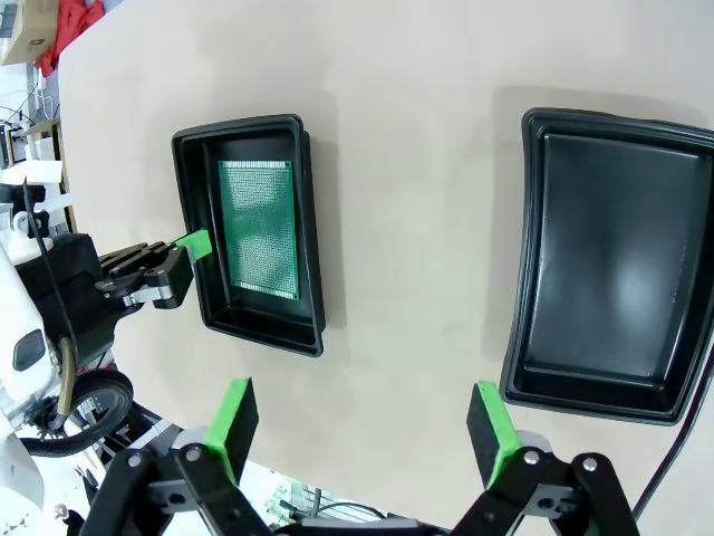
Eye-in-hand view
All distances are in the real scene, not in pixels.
<question>distance from the point at <425, 112> to the point at <327, 22>? Answer in a sentence.</question>
<answer>The point at <425, 112> and the point at <327, 22> sit about 10.0cm from each other.</answer>
<question>Give the depth of the point at <290, 163> relative to the camera. Answer in a sentence.</question>
<answer>From the lens, the point at <290, 163> is about 30.0cm away.</answer>
<question>If I'm looking through this camera, how far away is the point at <327, 22>? Answer in a sentence.</question>
<answer>Relative to the camera, the point at <327, 22> sits at a depth of 24.7cm.</answer>
<question>Straight-line distance, the point at <290, 163> to the point at <681, 305>? Answer in a sentence.</question>
<answer>The distance separating the point at <290, 163> and the point at <681, 305> is roughly 30.4cm.</answer>
<question>Judging by depth only, is the point at <693, 257> nearer to the viewer than the point at <551, 506>?</question>
<answer>no</answer>
<question>Which one's further back, the point at <425, 112> or the point at <70, 332>? Answer in a sentence.</question>
<answer>Of the point at <425, 112> and the point at <70, 332>, the camera is farther from the point at <425, 112>.</answer>
